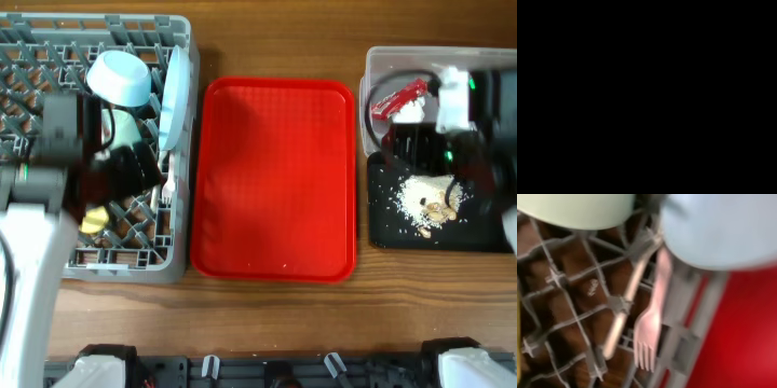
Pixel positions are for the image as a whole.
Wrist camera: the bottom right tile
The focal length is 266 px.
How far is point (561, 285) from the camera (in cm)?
18.5
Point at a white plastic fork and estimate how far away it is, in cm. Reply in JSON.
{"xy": [648, 329], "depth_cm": 24.1}
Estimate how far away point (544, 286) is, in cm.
26.7
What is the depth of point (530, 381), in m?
0.258
